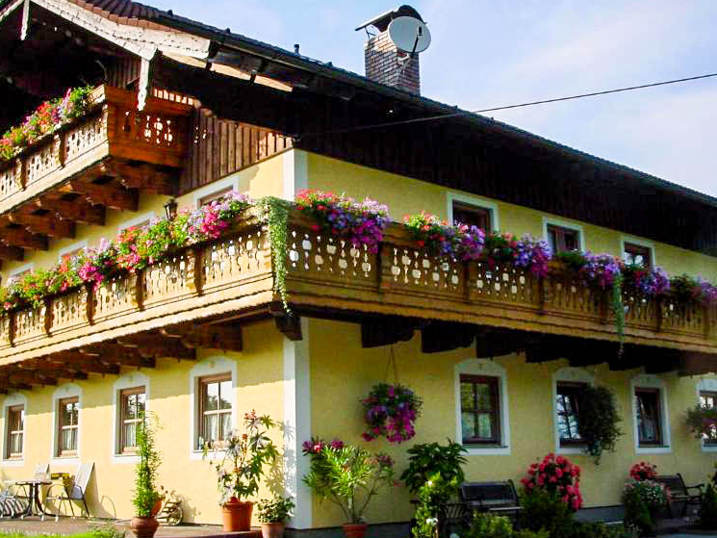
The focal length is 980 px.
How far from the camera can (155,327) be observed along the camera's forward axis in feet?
46.3

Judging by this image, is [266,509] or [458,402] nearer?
[266,509]

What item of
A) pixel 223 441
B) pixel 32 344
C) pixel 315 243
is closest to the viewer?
pixel 315 243

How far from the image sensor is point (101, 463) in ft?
58.9

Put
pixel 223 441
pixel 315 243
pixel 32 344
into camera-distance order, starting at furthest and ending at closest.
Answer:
pixel 32 344 → pixel 223 441 → pixel 315 243

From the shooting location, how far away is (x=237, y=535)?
1319 cm

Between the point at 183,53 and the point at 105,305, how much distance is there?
4.60 meters

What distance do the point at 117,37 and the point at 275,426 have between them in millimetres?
6100

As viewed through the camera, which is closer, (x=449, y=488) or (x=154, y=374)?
(x=449, y=488)

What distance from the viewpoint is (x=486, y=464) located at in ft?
52.5

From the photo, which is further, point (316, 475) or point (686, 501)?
point (686, 501)

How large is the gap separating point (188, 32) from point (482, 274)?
5.51 m

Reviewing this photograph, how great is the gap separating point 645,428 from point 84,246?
11.7 m

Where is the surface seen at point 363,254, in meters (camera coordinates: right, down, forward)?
(0.06, -0.19, 12.99)

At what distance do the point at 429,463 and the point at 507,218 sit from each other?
17.2ft

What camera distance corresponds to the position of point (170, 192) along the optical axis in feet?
54.8

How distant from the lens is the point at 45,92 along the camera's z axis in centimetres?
1957

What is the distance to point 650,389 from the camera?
19772 millimetres

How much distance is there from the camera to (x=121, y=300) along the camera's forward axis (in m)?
15.0

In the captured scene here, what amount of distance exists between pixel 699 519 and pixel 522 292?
19.2 feet

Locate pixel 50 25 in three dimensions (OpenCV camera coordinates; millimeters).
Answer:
(-5485, -4335, 17210)

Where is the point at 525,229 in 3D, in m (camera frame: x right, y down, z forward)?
(3.05, -0.72, 17.79)

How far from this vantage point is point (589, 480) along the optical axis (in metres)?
17.8
